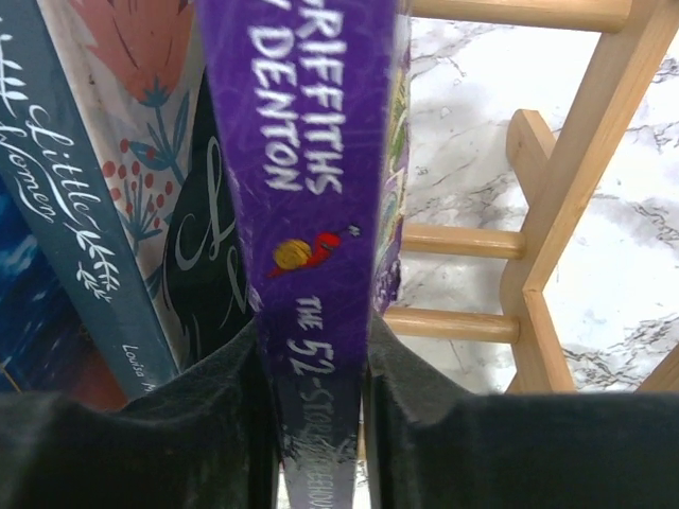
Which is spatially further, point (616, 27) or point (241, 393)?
point (616, 27)

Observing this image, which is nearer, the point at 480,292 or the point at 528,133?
the point at 528,133

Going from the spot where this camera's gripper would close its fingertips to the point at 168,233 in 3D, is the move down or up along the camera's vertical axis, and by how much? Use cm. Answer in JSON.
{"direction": "up", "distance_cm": 2.4}

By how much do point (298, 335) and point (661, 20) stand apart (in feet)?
0.542

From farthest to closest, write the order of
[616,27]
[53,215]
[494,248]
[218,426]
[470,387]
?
[470,387] > [494,248] > [616,27] > [53,215] > [218,426]

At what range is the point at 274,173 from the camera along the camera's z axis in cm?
6.2

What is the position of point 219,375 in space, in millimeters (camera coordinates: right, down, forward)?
(-23, 23, 88)

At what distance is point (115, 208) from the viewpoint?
8.6cm

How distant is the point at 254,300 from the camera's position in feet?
0.256

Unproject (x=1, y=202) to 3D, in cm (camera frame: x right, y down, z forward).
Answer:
(-6.4, -1.0, 8.6)

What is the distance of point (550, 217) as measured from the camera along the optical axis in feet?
0.715

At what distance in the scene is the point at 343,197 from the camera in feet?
0.214

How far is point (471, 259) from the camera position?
11.29 inches

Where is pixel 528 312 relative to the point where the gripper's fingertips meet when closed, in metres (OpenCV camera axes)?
(0.102, 0.010, 0.085)

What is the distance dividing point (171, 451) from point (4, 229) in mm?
67

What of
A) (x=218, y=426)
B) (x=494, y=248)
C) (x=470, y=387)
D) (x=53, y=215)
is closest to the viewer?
(x=218, y=426)

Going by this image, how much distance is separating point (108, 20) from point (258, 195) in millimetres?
42

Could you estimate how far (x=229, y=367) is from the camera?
92mm

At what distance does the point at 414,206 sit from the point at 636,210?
0.141 m

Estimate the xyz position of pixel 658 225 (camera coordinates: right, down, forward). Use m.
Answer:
(0.202, -0.018, 0.288)

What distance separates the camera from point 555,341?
0.219 metres

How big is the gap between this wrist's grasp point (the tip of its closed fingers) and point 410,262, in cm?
14.7

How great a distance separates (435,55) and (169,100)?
0.243 metres

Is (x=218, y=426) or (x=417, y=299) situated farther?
(x=417, y=299)

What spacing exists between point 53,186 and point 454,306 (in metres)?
0.241

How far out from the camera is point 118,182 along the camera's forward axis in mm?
85

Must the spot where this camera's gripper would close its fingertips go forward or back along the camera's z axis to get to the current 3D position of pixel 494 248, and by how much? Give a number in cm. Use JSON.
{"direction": "forward", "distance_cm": 9.6}
